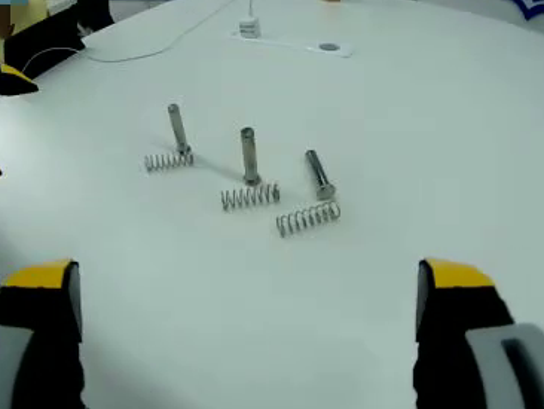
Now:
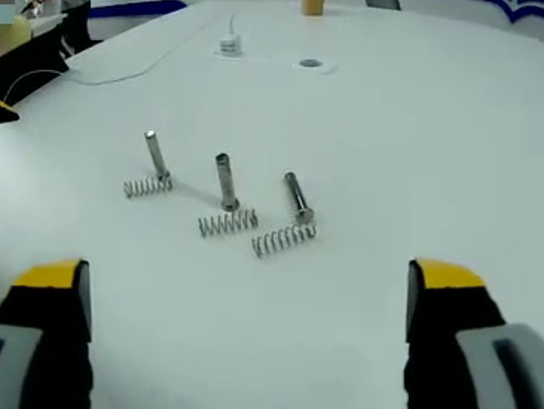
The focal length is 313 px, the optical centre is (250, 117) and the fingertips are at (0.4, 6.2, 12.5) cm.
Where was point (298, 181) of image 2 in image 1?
[319, 158]
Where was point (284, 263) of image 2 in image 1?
[304, 244]
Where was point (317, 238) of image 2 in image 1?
[339, 219]
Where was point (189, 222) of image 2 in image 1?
[211, 196]
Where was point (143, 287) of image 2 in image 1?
[161, 262]
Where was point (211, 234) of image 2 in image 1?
[233, 208]
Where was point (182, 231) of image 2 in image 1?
[202, 205]
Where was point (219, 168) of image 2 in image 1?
[243, 142]
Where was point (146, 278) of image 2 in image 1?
[164, 253]
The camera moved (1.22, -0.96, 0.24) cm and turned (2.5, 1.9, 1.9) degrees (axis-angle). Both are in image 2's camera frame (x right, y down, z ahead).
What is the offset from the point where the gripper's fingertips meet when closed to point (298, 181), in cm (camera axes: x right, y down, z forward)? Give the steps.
Same point in image 1: (319, 158)
Lens distortion: too large to triangulate
Depth ≈ 30.8 cm
Right of the camera = (x - centre x) × depth / focal length = (298 - 250) × 30.8 / 313 = 4.7 cm
Down from the camera = (y - centre y) × depth / focal length = (181 - 117) × 30.8 / 313 = 6.3 cm
From the fingertips = (right, down, depth) - fingertips = (4.7, 6.3, 30.8) - (0.4, 6.2, 12.5) = (4.3, 0.1, 18.3) cm
Between the fingers? no
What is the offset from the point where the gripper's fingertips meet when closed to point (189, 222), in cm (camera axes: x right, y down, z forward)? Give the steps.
Same point in image 1: (211, 196)
Lens distortion: too large to triangulate
Depth ≈ 27.3 cm
Right of the camera ≈ -5.6 cm
Down from the camera ≈ 9.6 cm
From the fingertips = (right, down, depth) - fingertips = (-5.6, 9.6, 27.3) - (0.4, 6.2, 12.5) = (-6.0, 3.4, 14.8) cm
Between the fingers? no
